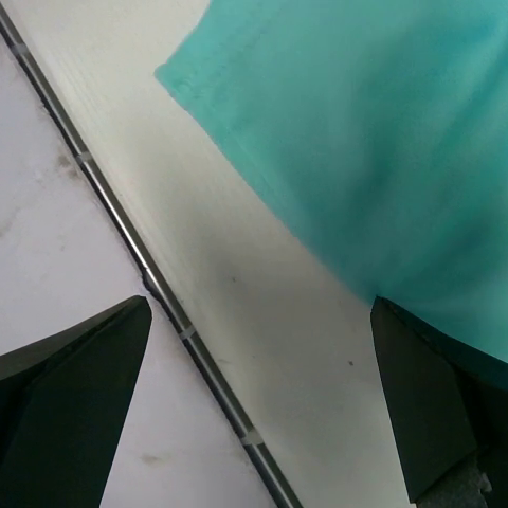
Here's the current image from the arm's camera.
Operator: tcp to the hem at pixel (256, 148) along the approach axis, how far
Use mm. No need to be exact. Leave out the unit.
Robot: 46
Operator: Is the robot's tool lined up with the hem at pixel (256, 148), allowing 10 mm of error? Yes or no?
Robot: no
